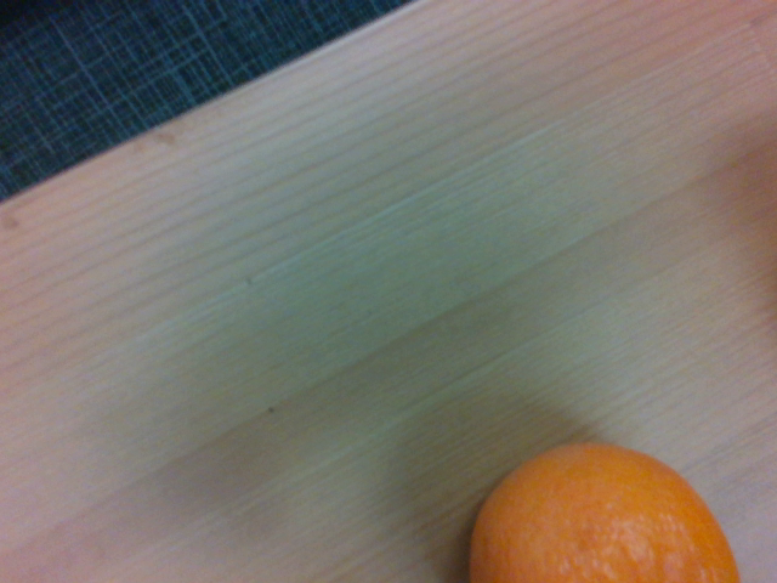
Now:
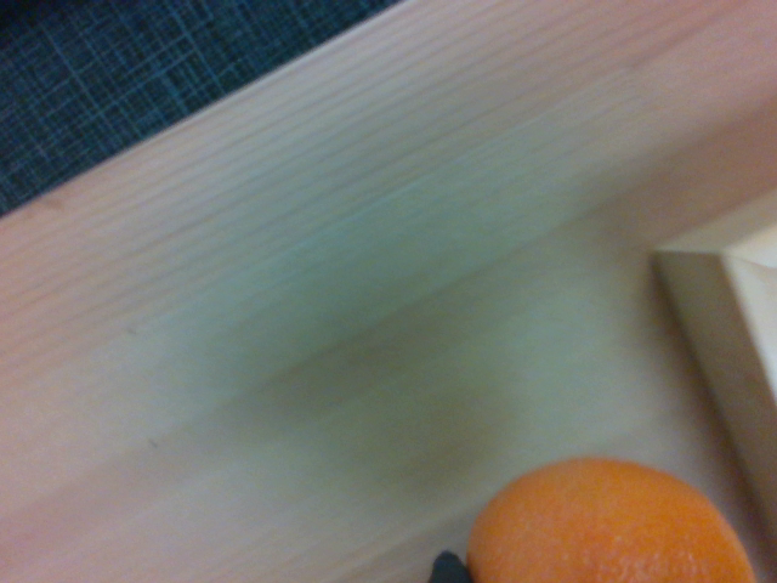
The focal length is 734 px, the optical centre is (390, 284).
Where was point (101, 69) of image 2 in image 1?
[111, 64]
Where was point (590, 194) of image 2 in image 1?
[733, 148]
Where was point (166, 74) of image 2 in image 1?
[178, 72]
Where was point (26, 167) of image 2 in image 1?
[29, 158]
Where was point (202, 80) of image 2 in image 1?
[214, 79]
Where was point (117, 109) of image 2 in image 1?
[126, 104]
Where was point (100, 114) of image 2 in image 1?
[108, 109]
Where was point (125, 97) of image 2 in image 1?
[135, 93]
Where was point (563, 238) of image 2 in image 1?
[704, 193]
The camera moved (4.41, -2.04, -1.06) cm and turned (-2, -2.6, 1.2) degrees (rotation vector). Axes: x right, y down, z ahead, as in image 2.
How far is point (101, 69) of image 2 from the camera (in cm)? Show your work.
In image 1: (111, 64)
Lens distortion: small
Without the rotation = (111, 64) rotated by (2, 2.6, -1.2) degrees = (141, 45)
Parallax in x = 141 - 101 = 40 px
Pixels from centre = 141 - 390 = -249 px
Depth = (focal length * move right - pixels from centre * move ahead) / parallax = (734 * 4.41 - (-249) * (-1.06)) / 40 = (3236.94 - 263.94) / 40 = 2973 / 40 = 74.3 cm
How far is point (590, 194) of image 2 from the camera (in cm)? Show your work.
In image 1: (733, 148)
Lens distortion: small
Without the rotation = (733, 148) rotated by (2, 2.6, -1.2) degrees = (774, 110)
Parallax in x = 774 - 590 = 184 px
Pixels from centre = 774 - 390 = 384 px
Depth = (focal length * move right - pixels from centre * move ahead) / parallax = (734 * 4.41 - 384 * (-1.06)) / 184 = (3236.94 - (-407.04)) / 184 = 3643.98 / 184 = 19.8 cm
